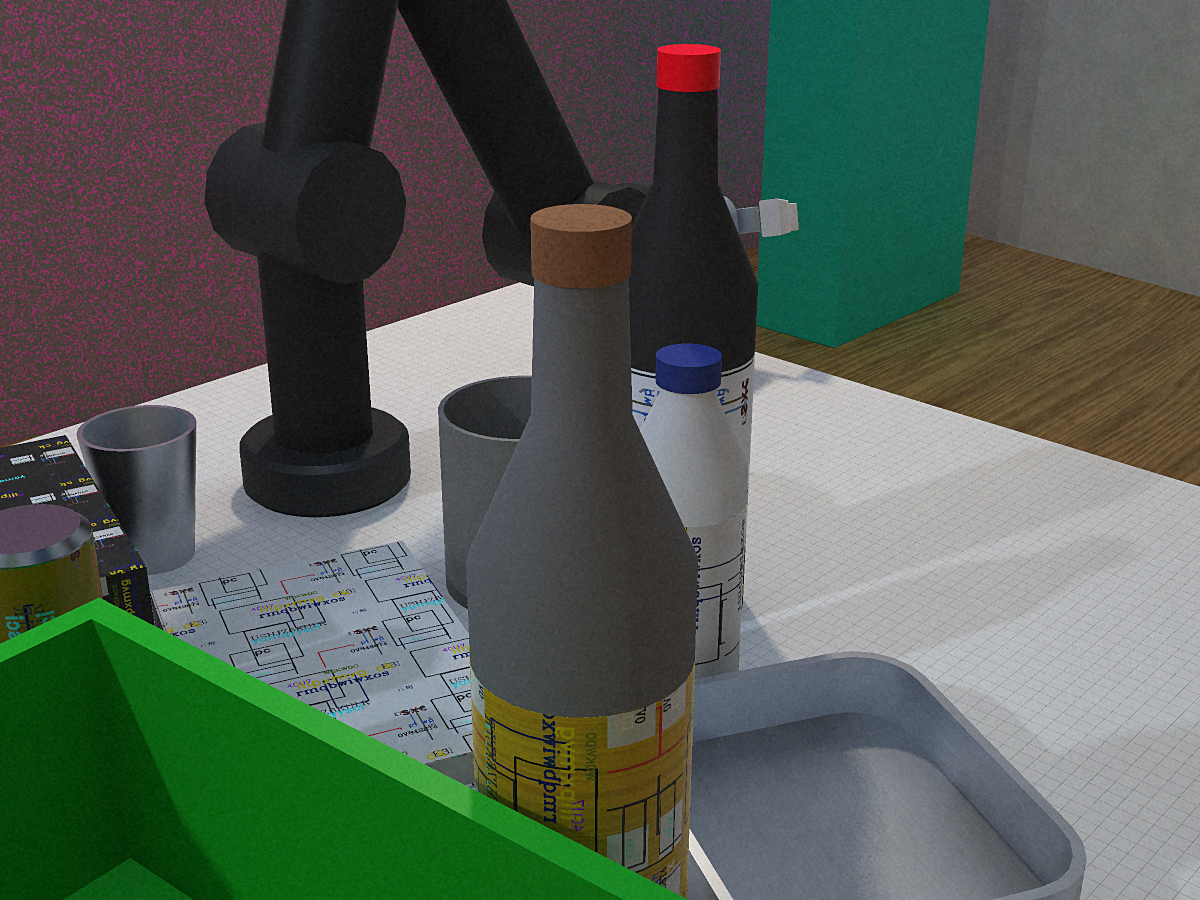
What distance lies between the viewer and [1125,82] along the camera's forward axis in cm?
405.5

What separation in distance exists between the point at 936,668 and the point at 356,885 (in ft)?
1.18

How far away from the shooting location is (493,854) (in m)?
0.47

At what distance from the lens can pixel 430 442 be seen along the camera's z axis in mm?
1027

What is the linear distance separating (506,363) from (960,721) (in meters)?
0.58

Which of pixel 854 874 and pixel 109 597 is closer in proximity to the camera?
pixel 854 874

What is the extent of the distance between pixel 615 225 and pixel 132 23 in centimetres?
288.9

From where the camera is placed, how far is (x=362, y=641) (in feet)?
2.48

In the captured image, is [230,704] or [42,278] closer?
[230,704]

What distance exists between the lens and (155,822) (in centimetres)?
60.6

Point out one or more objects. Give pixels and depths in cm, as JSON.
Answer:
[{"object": "cup", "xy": [147, 478], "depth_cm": 82.6}]

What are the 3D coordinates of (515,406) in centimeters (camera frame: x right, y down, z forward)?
(-4.8, -2.5, 85.6)

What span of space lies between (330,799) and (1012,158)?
13.811 ft

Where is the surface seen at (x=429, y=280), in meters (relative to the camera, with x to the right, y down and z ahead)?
(-0.425, -0.423, 3.726)

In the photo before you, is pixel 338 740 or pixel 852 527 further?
pixel 852 527

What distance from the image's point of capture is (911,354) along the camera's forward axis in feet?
11.97

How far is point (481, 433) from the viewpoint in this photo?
0.85m

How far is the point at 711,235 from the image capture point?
28.45 inches
